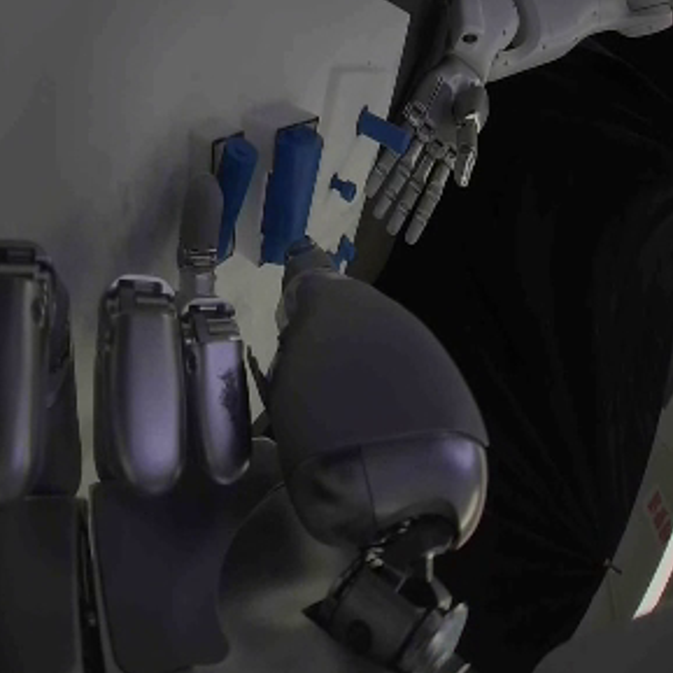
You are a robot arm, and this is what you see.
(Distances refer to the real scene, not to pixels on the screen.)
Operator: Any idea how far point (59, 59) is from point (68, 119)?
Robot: Estimated: 0.6 inches.
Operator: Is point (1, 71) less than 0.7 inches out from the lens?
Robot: No.
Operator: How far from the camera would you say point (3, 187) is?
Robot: Looks like 2.0 inches.
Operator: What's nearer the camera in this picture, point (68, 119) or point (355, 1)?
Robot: Point (68, 119), by the look of it.
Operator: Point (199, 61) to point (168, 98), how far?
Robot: Estimated: 0.7 inches.
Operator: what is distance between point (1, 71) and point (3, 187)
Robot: 1.1 inches
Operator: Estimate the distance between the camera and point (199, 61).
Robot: Approximately 3.7 inches.
